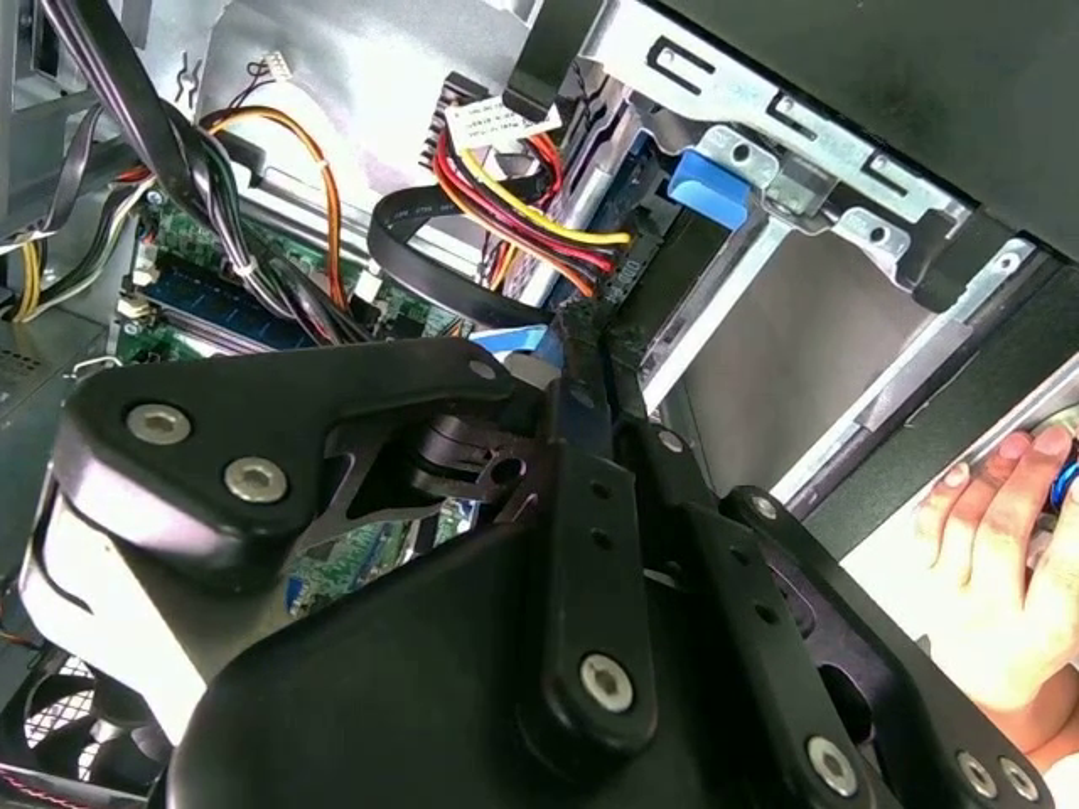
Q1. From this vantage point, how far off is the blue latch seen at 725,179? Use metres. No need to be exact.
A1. From the lens, the blue latch seen at 725,179 is about 0.14 m away.

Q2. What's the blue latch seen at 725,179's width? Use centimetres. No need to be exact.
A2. To fit around the blue latch seen at 725,179, the fingers should spread 1 cm.

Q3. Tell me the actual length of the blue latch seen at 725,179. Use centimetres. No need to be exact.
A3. Along its longest axis, the blue latch seen at 725,179 measures 2 cm.

